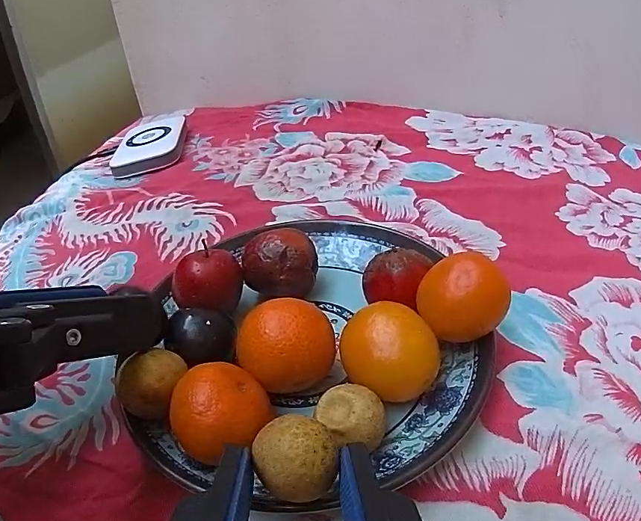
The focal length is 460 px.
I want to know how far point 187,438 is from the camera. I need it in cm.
About 12.9 cm.

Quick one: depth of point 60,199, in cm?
About 32.7 cm.

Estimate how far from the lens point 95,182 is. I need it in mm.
Maybe 354 mm.

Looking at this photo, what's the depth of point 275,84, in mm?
Looks like 425 mm.

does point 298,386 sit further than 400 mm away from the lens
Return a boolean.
False

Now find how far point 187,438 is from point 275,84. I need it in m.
Around 0.373 m.

